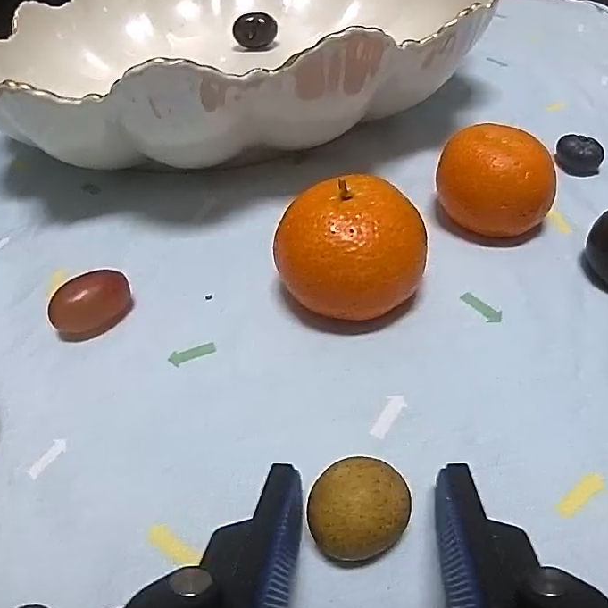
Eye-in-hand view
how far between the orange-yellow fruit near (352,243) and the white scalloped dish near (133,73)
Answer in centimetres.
~8.8 cm
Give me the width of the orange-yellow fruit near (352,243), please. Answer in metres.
~0.044 m
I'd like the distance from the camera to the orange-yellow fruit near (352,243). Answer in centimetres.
~14.6 cm
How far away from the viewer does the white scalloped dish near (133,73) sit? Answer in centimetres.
~14.3 cm
